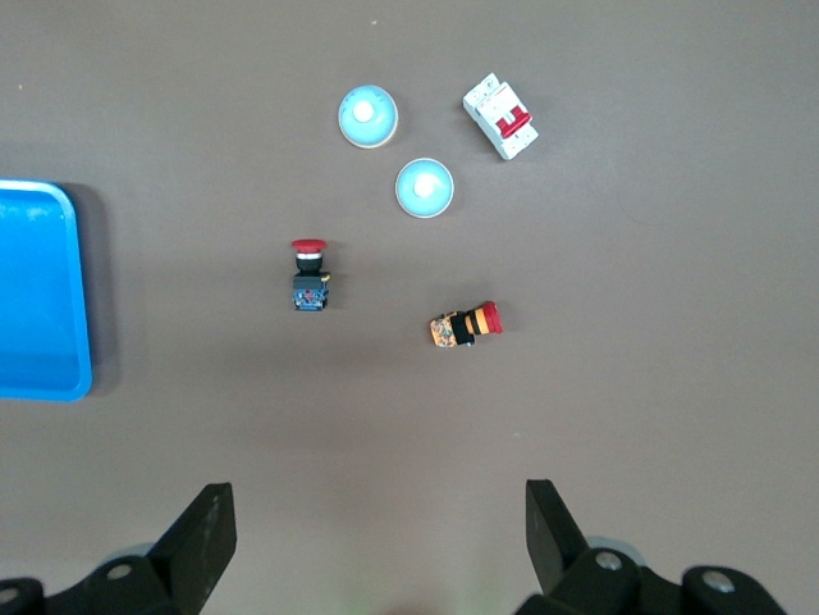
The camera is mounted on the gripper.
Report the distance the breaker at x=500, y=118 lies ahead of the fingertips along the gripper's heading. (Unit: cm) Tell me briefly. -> The breaker at x=500, y=118: 33.1 cm.
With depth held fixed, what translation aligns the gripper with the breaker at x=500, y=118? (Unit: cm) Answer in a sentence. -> That's 9.8 cm to the right and 20.4 cm up.
